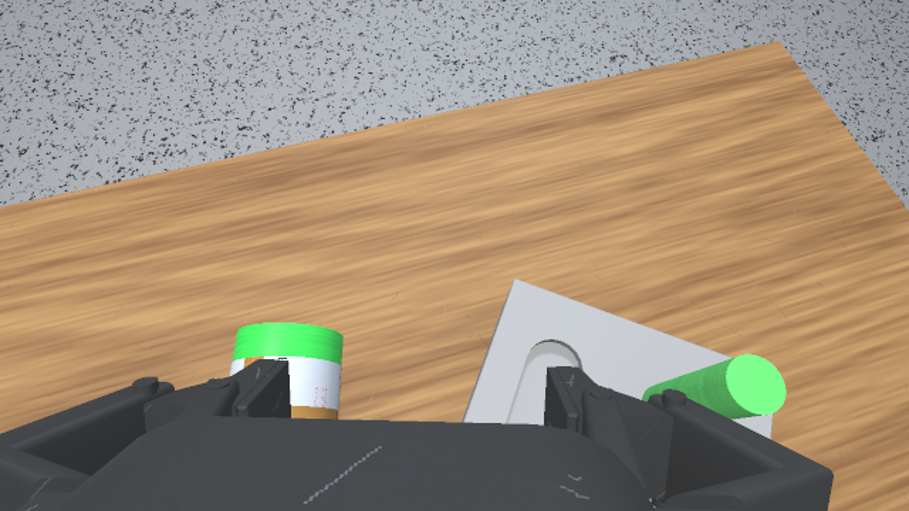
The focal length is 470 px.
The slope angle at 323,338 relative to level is 52 degrees.
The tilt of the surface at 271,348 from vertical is 89 degrees.
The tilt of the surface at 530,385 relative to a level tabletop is 0 degrees.
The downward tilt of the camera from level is 66 degrees.
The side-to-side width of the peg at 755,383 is 1.8 cm.
